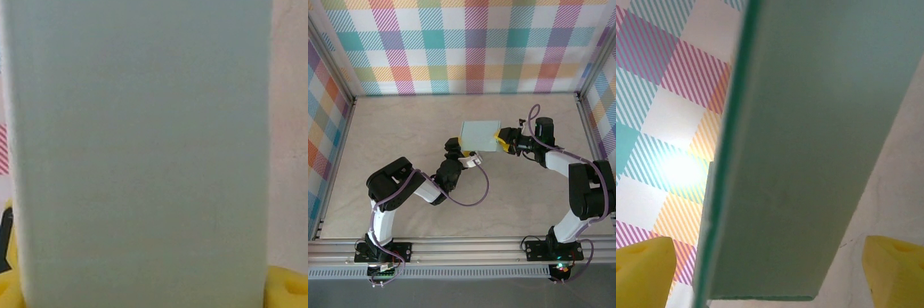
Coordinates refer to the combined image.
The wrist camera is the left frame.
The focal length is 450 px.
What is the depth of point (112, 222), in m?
0.08
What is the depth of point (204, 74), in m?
0.08
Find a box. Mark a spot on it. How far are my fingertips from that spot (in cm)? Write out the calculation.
Where the fingertips would meet: pixel (146, 290), depth ~ 9.3 cm
Box: pixel (139, 132), depth ~ 7.8 cm
Ahead = object depth - fingertip depth = 7.8 - 9.3 = -1.5 cm
Right of the fingertips ~ -0.1 cm
Down from the fingertips ~ -3.3 cm
Distance = sqrt(ahead**2 + right**2 + down**2) = sqrt((-1.5)**2 + (-0.1)**2 + (-3.3)**2) = 3.6 cm
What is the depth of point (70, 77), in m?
0.08
